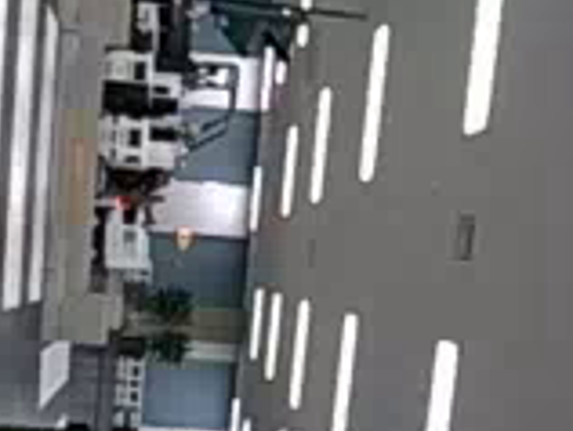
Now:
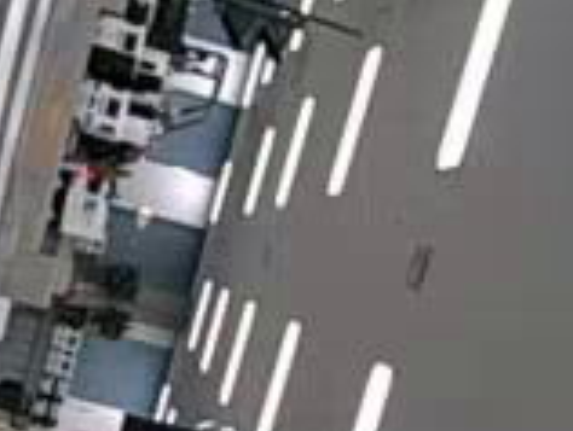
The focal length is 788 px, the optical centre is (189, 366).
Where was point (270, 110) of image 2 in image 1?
[289, 109]
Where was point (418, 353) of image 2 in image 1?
[480, 324]
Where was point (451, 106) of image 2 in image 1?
[468, 70]
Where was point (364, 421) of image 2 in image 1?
[437, 403]
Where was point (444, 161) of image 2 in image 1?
[470, 125]
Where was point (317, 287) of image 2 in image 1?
[367, 275]
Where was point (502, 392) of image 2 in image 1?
[572, 349]
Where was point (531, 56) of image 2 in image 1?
[540, 4]
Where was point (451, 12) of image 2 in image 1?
out of view
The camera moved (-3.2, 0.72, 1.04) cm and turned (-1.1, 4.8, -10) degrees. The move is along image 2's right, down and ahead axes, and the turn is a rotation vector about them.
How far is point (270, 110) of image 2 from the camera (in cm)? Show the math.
Same point in image 1: (289, 109)
Lens distortion: small
With the camera's turn undone = (289, 109) rotated by (1.1, -4.8, 10) degrees = (267, 110)
Disparity in x = 267 - 270 = -3 px, too small to triangulate
Depth ≈ 986.7 cm
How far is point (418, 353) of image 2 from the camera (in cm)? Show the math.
Same point in image 1: (480, 324)
Lens distortion: small
With the camera's turn undone = (480, 324) rotated by (1.1, -4.8, 10) degrees = (412, 354)
Disparity in x = 412 - 418 = -6 px, too small to triangulate
Depth ≈ 416.3 cm
